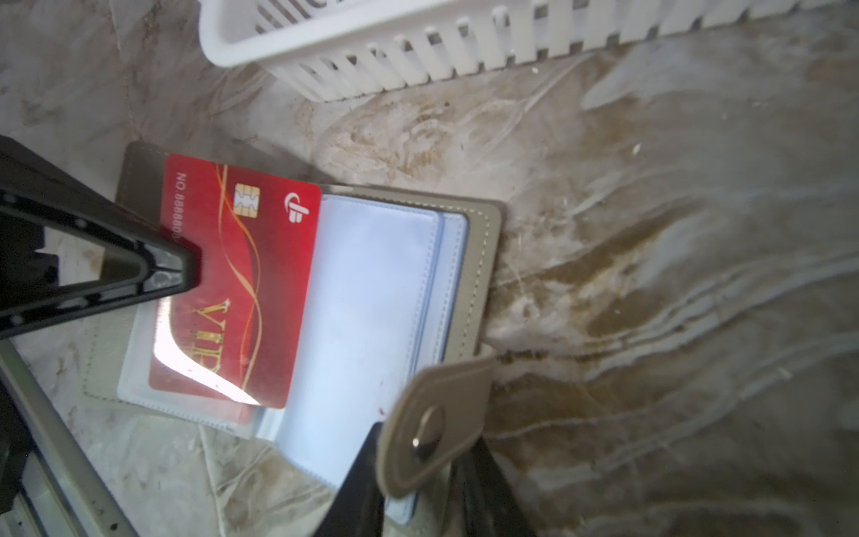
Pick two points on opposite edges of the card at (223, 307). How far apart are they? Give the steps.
Real span: about 8.2 cm
Endpoints: (210, 396), (245, 169)
Span in pixels = sqrt((245 - 210)^2 + (396 - 169)^2) = 230 px
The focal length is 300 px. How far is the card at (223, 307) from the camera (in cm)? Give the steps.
Depth = focal length * real span / span in pixels = 300 * 8.2 / 230 = 10.7 cm
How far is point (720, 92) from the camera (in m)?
0.08
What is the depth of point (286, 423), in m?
0.12
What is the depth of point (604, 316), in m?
0.09
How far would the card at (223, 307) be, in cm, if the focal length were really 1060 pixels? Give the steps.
Depth = focal length * real span / span in pixels = 1060 * 8.2 / 230 = 37.8 cm
